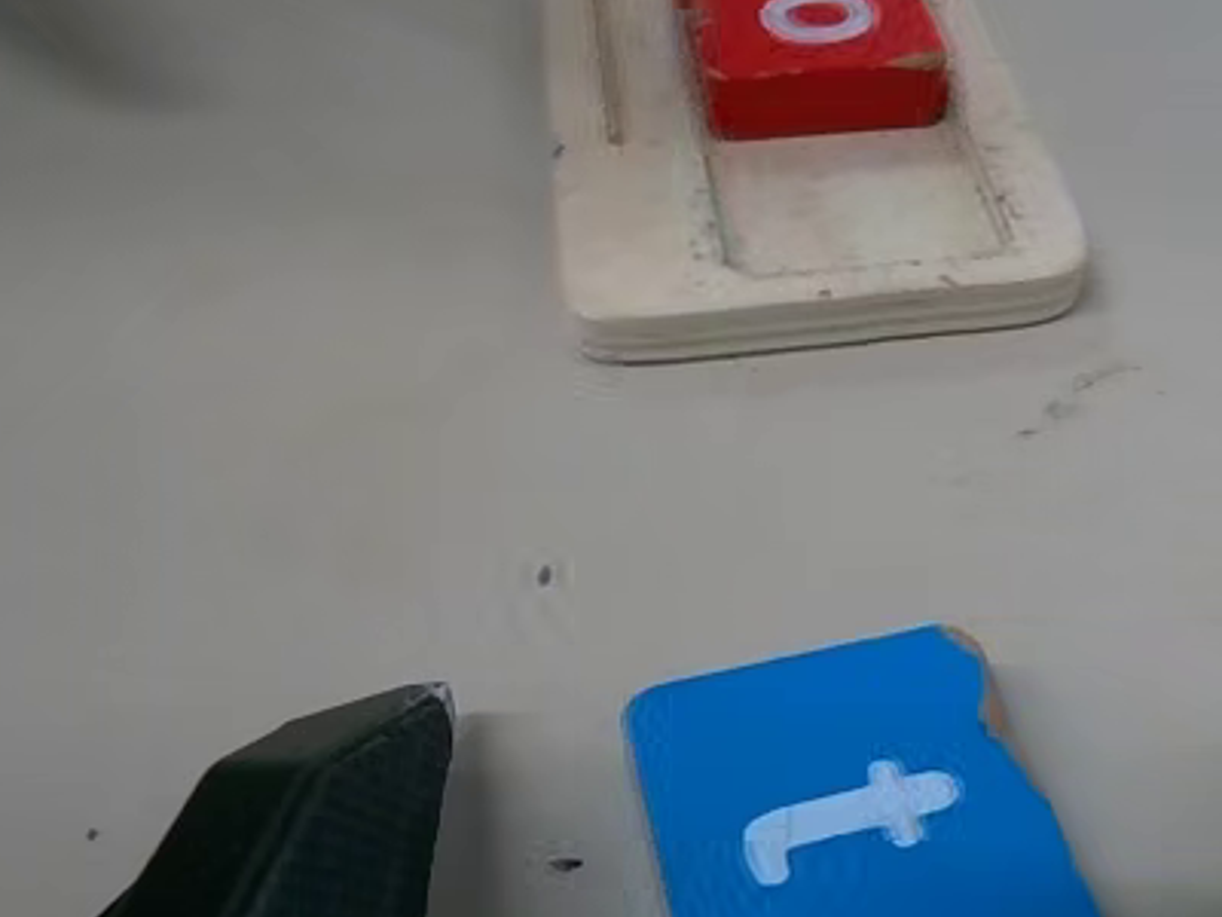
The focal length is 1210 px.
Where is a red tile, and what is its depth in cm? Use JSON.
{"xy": [814, 38], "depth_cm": 14.8}
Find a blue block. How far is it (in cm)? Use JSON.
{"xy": [869, 869], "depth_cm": 8.9}
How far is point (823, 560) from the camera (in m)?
0.114
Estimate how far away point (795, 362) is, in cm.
13.0
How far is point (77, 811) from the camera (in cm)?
9.8
